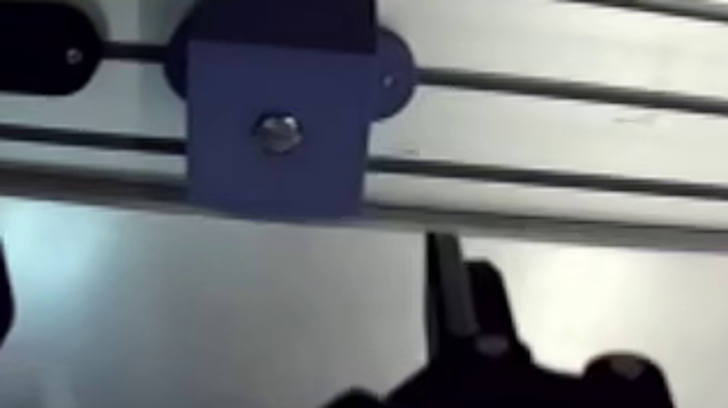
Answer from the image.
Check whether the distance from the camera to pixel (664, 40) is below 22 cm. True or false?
false

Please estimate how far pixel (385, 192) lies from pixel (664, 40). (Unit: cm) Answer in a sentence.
Taking depth into account, pixel (385, 192) and pixel (664, 40) are 16.0 cm apart.

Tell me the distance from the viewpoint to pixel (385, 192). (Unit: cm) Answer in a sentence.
From the viewpoint of this photo, pixel (385, 192) is 45.4 cm away.

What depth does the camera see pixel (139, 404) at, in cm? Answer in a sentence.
Relative to the camera, pixel (139, 404) sits at a depth of 52.4 cm.

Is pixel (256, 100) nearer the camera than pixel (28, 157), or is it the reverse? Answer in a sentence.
Looking at pixel (256, 100) and pixel (28, 157), what sits nearer the lens is pixel (256, 100).

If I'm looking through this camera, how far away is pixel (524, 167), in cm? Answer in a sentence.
Looking through the camera, pixel (524, 167) is about 44.2 cm away.

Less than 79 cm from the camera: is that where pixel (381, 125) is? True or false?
true

